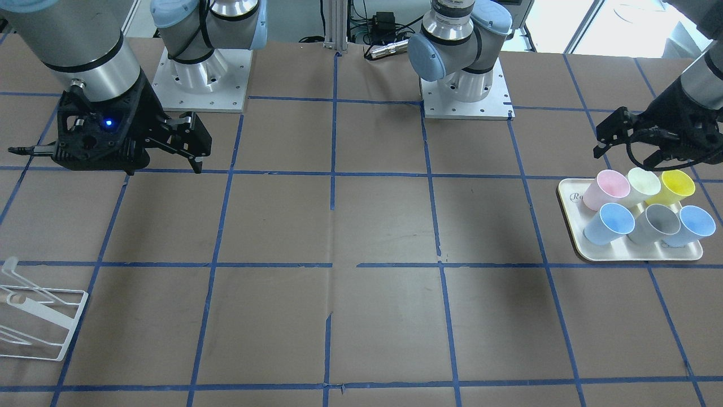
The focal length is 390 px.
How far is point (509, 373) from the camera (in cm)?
75.9
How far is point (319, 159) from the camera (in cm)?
99.1
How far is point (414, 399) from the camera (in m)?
0.729
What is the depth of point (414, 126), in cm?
105.9
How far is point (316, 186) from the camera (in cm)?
94.9
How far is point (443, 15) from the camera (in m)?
0.834
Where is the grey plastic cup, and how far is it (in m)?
(657, 223), 0.886 m
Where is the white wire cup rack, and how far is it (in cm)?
(36, 322), 76.6 cm
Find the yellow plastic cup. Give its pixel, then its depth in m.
(675, 186), 0.937 m
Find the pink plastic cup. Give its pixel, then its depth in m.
(608, 186), 0.934 m
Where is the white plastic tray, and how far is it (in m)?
(572, 192), 0.972 m
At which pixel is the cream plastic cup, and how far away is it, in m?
(643, 183), 0.937 m
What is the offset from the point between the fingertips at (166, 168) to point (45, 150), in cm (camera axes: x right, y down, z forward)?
-2.9, 0.0, -17.7
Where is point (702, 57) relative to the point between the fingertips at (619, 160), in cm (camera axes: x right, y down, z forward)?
-1.1, -11.0, -18.0
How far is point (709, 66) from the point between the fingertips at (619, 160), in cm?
21.6
